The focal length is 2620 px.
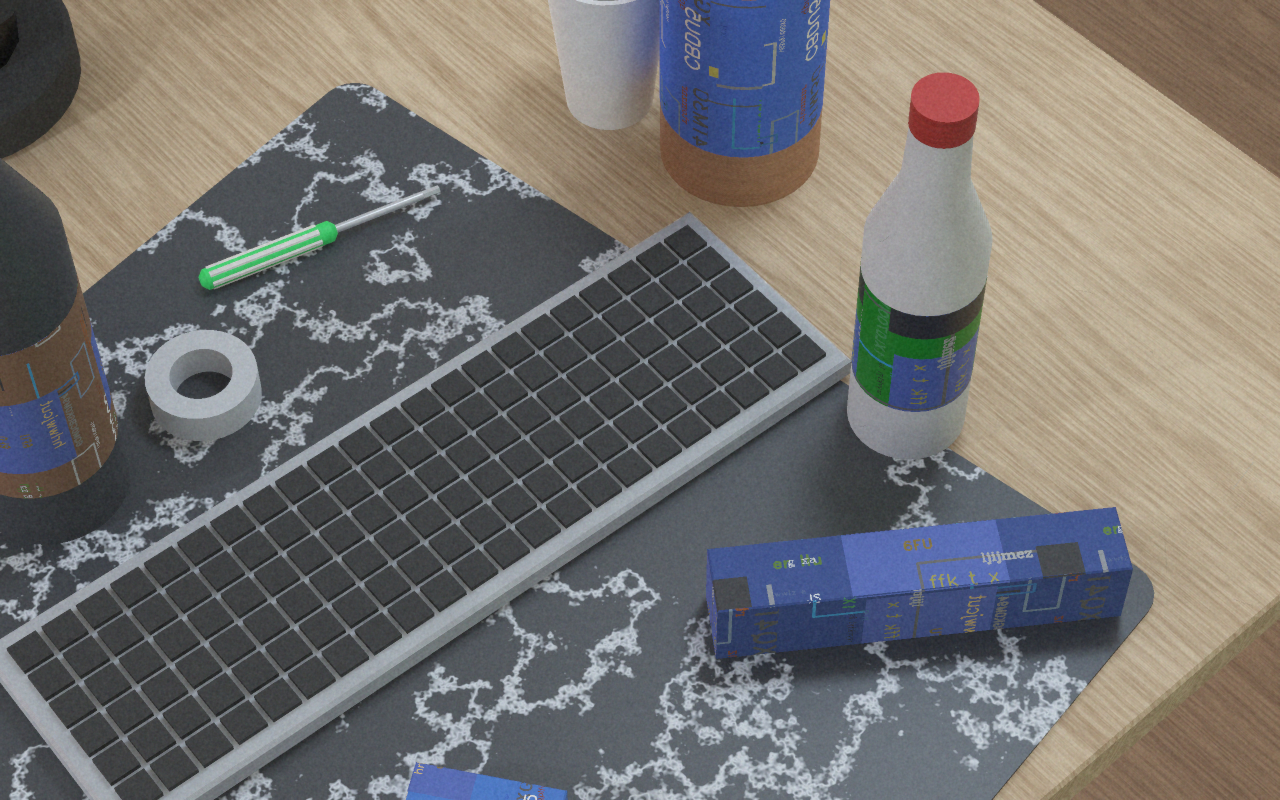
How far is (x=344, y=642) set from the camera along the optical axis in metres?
1.232

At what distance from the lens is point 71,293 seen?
46.49 inches

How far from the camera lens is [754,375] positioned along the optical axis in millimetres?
1329

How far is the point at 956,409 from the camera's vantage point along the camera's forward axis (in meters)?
1.296

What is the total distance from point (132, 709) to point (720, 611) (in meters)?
0.276

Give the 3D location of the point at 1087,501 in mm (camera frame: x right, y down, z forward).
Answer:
(222, 50, 1301)

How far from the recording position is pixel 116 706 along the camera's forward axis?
3.977 feet

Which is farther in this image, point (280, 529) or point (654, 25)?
point (654, 25)

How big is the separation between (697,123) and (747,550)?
0.856ft

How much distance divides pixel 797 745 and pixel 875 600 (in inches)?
3.01

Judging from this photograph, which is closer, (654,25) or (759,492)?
(759,492)

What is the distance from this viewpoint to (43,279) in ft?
3.774

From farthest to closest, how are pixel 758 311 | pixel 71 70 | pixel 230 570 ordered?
pixel 71 70
pixel 758 311
pixel 230 570

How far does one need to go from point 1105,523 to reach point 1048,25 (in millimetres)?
377

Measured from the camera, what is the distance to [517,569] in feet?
4.133

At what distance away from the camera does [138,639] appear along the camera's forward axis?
123.4 centimetres

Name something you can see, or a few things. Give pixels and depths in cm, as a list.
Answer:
- keyboard (412, 522): 127.3 cm
- screwdriver (293, 245): 138.7 cm

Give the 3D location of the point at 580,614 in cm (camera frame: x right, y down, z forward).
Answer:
(-2.9, 10.3, 126.1)
